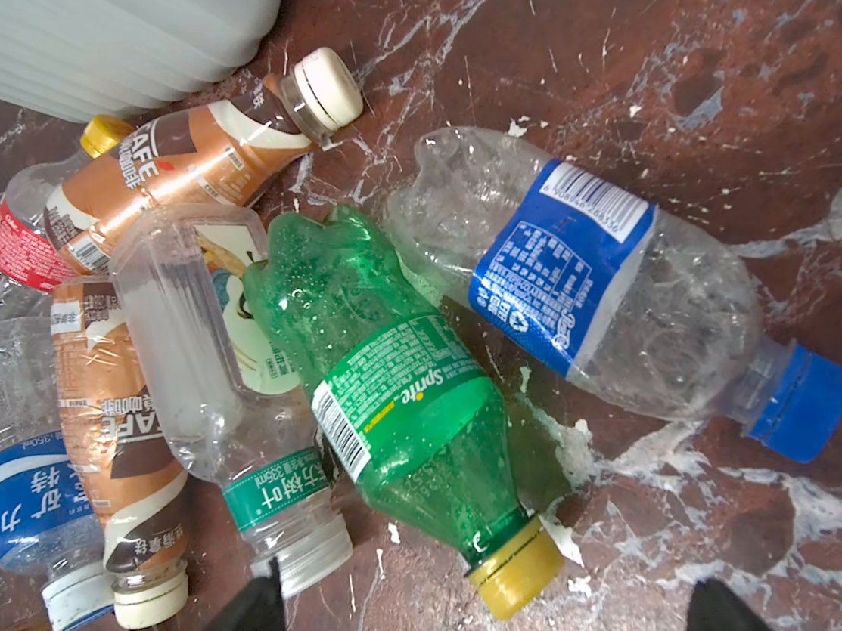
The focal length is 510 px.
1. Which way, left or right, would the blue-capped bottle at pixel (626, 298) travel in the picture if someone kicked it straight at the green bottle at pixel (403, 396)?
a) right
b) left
b) left
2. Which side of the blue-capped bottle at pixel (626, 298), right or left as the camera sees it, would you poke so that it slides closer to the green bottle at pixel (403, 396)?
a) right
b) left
a) right
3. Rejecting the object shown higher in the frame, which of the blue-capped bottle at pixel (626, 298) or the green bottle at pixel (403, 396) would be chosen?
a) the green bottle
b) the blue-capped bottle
a) the green bottle
